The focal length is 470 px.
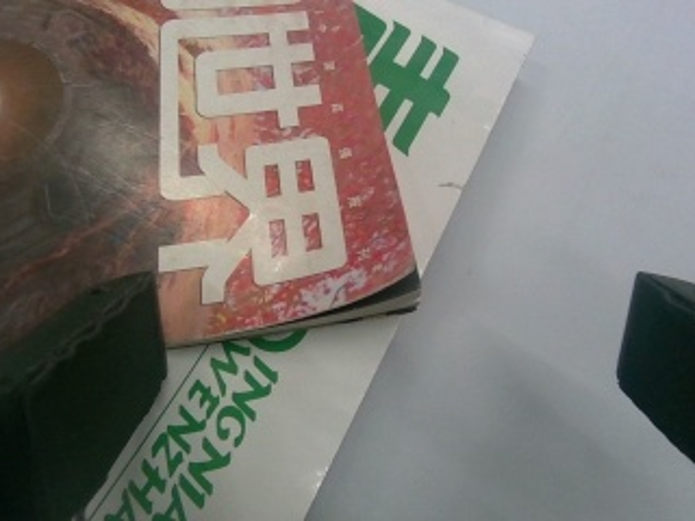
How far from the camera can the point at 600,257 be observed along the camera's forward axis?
13.1 cm

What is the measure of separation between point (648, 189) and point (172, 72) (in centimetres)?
13.7

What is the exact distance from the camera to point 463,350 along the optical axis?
0.392ft

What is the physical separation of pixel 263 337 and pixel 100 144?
54mm

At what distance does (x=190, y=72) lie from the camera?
0.360 ft

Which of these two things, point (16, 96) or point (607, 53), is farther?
point (607, 53)

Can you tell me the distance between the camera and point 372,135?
0.386 ft

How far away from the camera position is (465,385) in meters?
0.12

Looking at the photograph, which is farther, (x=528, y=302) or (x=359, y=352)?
(x=528, y=302)

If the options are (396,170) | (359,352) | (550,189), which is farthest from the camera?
(550,189)

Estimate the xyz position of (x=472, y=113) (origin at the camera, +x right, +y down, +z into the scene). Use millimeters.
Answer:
(34, -40, 127)

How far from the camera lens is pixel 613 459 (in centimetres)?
11.1

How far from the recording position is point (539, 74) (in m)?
0.16

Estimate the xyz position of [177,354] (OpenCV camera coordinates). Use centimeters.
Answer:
(-3.3, 1.8, 9.1)

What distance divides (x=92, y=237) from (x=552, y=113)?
0.14 metres

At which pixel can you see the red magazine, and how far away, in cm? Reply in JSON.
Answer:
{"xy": [107, 163], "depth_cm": 9.9}

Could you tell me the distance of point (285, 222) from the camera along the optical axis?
106 millimetres
